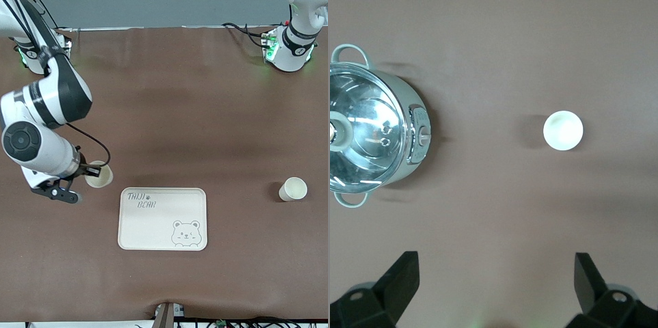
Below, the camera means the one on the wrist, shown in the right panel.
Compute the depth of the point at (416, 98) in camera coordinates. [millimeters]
566 millimeters
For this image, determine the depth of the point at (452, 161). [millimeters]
635 millimeters
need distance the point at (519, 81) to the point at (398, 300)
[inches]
20.9 inches
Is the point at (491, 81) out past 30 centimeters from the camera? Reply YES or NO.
YES
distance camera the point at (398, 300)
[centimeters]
13.0 centimeters
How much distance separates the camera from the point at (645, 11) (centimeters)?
53.3 centimeters
